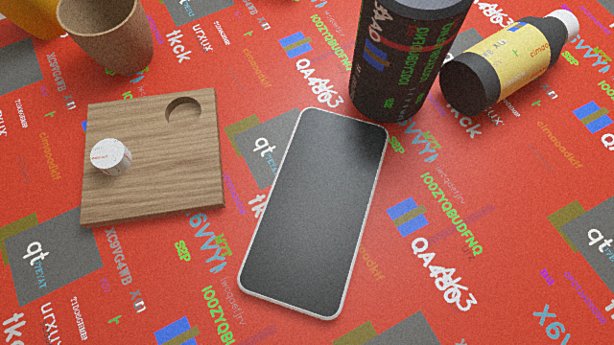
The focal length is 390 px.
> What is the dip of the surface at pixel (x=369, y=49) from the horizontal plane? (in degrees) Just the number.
90
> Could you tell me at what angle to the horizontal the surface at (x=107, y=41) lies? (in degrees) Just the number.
89
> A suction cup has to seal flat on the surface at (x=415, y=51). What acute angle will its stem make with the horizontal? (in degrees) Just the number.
0
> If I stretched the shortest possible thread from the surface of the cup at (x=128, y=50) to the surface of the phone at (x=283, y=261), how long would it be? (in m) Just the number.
0.142
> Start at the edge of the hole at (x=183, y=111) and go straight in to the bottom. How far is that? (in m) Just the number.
0.010
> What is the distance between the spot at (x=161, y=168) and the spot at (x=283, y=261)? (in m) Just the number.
0.119
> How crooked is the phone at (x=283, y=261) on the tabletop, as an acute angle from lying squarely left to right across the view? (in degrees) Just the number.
72
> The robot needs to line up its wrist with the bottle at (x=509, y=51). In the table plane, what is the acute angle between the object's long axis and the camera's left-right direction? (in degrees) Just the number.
33
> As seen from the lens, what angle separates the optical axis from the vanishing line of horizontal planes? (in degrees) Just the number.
67
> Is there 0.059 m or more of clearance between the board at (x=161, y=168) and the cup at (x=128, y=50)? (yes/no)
No.
